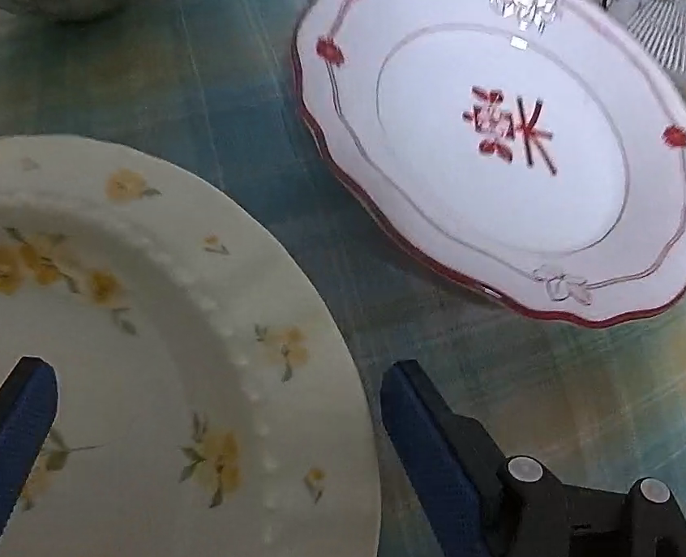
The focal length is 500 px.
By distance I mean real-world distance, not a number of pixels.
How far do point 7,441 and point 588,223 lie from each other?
0.191 metres

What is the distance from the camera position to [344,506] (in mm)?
102

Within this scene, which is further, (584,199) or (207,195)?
(584,199)

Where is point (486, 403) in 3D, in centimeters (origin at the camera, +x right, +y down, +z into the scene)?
(4.6, 3.8, 14.8)

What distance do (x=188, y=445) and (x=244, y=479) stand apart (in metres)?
0.021

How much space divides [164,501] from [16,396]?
0.169 ft

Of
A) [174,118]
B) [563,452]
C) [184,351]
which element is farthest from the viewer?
[174,118]

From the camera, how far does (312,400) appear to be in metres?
0.110

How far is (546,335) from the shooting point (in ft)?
0.524

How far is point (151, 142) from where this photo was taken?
0.553 ft

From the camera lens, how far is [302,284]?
0.394 ft

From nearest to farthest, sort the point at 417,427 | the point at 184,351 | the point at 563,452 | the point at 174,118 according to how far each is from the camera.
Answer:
1. the point at 417,427
2. the point at 184,351
3. the point at 563,452
4. the point at 174,118

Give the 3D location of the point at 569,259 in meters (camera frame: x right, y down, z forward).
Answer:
(0.077, -0.005, 0.157)

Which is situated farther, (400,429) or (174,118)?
(174,118)

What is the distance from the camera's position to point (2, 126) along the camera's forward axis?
0.164 metres

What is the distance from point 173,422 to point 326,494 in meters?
0.047

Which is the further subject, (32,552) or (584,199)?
(584,199)

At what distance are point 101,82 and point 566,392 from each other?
0.697ft

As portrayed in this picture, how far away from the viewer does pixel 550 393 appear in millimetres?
152

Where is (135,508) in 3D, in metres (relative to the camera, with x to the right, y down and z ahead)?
(-0.051, 0.063, 0.115)

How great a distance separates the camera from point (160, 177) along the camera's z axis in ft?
0.415

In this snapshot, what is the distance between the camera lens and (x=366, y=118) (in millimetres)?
161

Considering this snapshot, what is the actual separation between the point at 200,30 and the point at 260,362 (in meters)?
0.159
